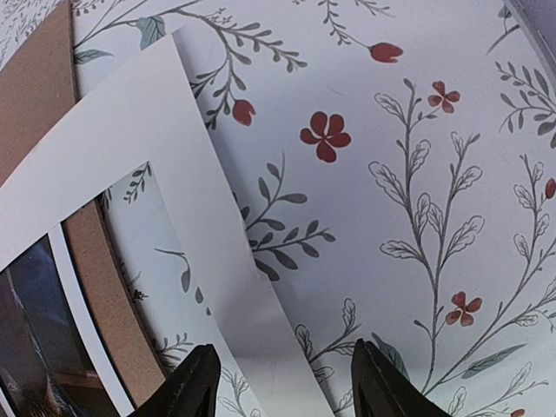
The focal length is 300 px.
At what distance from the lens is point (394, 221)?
93 millimetres

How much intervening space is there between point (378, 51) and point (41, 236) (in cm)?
18.2

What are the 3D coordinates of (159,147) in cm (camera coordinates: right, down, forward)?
(-4.8, -2.4, 11.0)

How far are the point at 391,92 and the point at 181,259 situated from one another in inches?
3.87

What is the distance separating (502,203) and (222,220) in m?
0.10

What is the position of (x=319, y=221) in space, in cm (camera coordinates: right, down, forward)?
(1.3, 0.5, 9.8)

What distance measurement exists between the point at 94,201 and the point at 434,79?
0.481 ft

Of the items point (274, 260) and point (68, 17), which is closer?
point (274, 260)

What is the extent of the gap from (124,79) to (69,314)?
120 millimetres

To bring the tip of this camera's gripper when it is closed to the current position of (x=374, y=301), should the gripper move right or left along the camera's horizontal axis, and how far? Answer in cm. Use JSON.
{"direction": "right", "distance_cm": 3.1}

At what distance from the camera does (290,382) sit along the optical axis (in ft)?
0.33

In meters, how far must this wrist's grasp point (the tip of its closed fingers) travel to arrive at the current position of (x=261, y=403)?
0.03

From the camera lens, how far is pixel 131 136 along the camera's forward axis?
4.42 inches

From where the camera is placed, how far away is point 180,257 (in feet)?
0.36

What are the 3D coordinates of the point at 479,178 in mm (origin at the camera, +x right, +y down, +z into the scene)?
(69, -10, 87)

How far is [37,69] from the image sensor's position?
128 millimetres

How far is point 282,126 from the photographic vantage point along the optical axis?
10.1 centimetres

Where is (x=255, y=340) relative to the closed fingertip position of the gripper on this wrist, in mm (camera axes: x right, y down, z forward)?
(-10, -3, 9)

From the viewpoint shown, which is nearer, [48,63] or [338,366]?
[338,366]

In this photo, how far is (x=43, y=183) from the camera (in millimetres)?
123

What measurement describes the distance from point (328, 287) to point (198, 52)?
10.4 cm

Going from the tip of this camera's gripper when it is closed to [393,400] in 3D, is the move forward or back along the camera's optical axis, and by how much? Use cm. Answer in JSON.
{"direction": "back", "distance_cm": 3.4}

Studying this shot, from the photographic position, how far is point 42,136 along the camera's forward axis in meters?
0.12

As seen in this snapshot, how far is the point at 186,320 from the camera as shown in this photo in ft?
0.35

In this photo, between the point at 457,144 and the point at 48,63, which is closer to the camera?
the point at 457,144
